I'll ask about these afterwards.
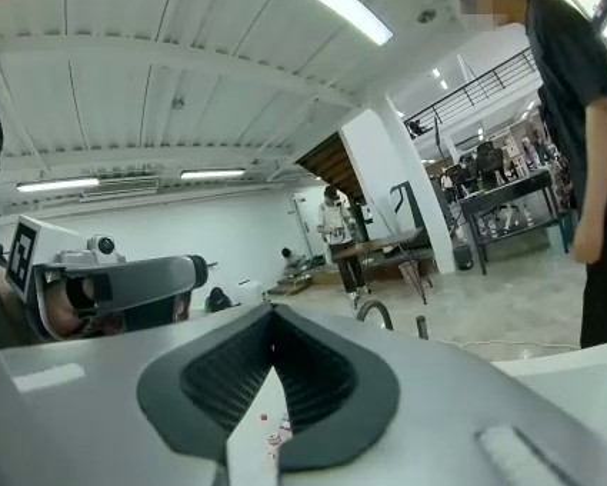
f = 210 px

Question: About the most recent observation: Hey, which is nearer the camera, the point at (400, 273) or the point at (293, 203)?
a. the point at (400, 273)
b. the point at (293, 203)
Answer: a.

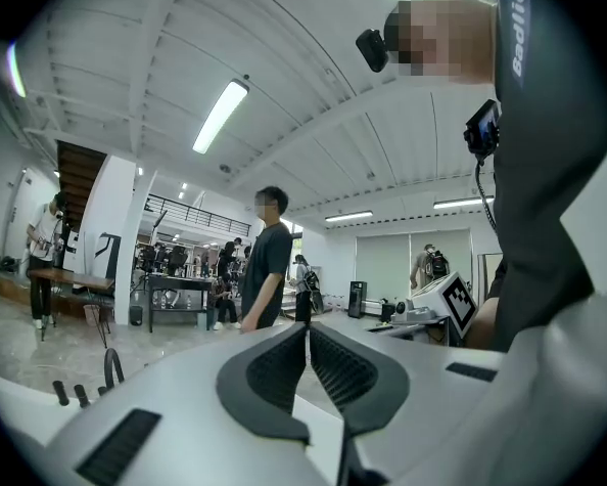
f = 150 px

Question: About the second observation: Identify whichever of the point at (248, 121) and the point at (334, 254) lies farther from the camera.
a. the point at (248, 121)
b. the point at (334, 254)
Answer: b.

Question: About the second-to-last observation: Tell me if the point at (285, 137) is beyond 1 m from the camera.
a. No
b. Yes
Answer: b.

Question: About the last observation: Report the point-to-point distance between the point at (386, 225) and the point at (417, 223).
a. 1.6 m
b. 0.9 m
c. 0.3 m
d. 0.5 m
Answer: b.

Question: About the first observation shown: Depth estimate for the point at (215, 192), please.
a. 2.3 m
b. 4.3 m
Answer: b.

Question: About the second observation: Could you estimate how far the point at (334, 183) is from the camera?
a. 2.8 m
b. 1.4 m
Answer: a.

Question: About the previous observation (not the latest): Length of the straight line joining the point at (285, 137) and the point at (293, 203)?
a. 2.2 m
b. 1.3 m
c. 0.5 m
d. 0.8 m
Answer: a.

